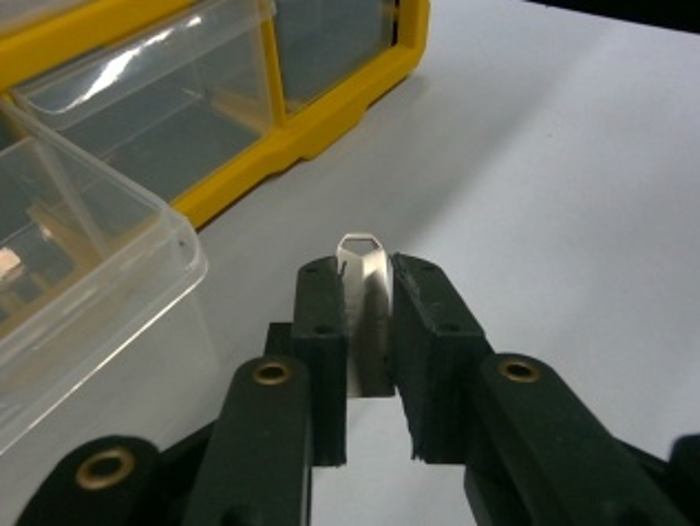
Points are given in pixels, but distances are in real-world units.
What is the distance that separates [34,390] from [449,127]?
27.0 centimetres

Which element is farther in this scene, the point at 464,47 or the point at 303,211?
the point at 464,47

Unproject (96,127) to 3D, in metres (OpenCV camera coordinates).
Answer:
(-0.100, -0.053, 0.181)

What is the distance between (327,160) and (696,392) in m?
0.21

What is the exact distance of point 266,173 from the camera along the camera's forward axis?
10.34 inches

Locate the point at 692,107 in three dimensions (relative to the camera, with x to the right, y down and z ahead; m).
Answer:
(0.217, -0.099, 0.313)

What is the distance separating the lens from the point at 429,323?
0.247ft

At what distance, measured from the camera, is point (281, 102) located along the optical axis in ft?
0.83

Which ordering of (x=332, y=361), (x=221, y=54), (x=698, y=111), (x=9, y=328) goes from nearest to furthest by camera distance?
(x=332, y=361)
(x=9, y=328)
(x=221, y=54)
(x=698, y=111)

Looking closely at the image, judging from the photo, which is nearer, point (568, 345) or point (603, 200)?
point (568, 345)

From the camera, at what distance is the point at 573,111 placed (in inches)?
12.31

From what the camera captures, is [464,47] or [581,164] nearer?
[581,164]

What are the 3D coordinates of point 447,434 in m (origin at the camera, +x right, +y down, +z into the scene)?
(0.015, 0.027, 0.077)

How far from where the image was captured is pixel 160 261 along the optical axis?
11.1 centimetres

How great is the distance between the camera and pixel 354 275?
0.09 meters

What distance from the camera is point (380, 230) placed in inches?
9.82

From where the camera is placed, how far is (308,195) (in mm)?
268

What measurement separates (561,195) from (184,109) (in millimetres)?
199

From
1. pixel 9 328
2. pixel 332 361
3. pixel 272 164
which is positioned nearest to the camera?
pixel 332 361

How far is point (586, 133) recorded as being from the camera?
0.30 metres

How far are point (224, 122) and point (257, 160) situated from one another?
2.7cm

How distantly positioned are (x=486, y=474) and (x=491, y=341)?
0.14 meters
